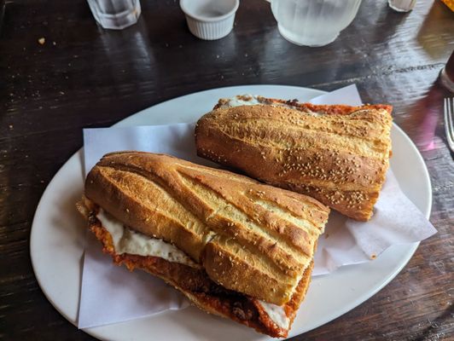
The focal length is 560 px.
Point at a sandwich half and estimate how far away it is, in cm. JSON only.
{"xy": [207, 234], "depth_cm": 41.9}
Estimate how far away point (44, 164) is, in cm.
52.5
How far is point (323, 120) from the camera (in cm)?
46.8
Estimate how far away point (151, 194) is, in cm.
43.3
